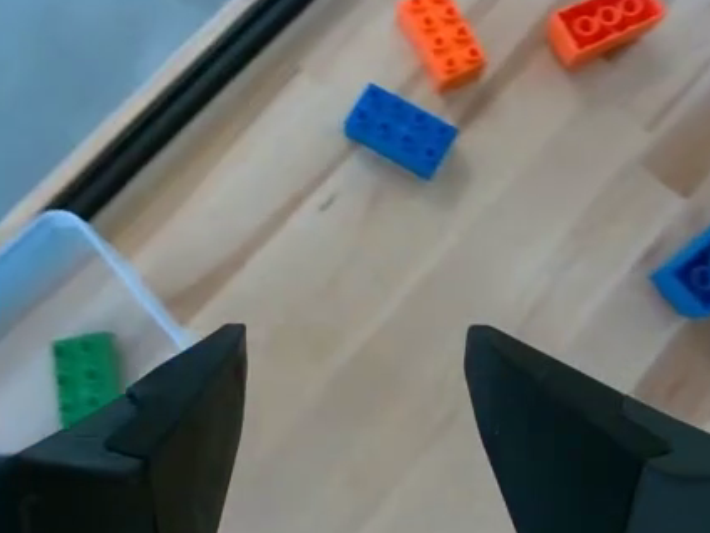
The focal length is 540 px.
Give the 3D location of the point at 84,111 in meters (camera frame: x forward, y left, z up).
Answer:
(1.255, 0.653, 0.374)

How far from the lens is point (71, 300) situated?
0.34 metres

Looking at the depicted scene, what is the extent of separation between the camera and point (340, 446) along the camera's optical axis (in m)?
0.32

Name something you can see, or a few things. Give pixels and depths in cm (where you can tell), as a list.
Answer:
- clear tray (30, 289)
- green block (82, 376): 30.6 cm

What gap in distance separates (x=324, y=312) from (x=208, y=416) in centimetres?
25.9

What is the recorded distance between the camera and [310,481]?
1.047 feet

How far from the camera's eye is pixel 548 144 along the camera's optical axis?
1.172 feet

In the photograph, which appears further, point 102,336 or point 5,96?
point 5,96

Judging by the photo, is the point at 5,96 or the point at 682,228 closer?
the point at 682,228

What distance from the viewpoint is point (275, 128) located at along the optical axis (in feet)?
1.17

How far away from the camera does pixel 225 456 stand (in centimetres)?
8.8

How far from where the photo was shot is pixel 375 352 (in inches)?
13.10

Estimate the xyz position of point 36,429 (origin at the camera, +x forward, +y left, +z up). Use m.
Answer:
(0.321, 0.197, -0.101)

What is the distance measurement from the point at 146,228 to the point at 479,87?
23.8cm

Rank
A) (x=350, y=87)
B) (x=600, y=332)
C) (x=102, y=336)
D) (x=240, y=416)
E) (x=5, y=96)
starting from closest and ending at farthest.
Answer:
(x=240, y=416), (x=102, y=336), (x=600, y=332), (x=350, y=87), (x=5, y=96)

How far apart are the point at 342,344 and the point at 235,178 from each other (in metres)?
0.13

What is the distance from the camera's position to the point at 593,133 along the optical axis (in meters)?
0.36

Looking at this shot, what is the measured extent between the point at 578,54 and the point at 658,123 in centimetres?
6.9
